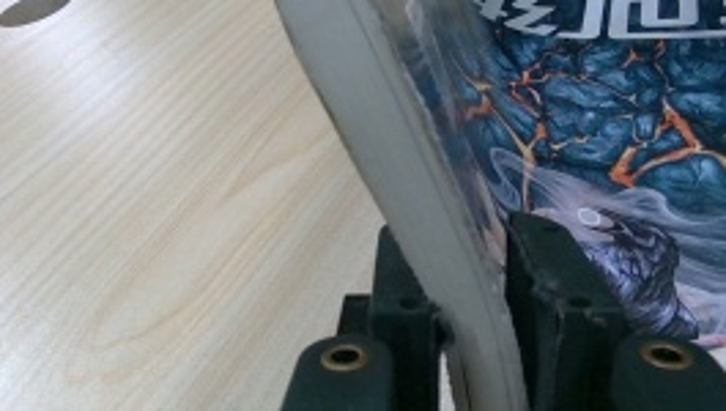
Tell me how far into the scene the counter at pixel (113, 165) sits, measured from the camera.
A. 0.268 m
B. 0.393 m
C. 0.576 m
A
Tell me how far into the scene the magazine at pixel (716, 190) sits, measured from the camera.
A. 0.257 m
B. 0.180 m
B
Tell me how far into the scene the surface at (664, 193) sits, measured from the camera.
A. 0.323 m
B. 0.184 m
B
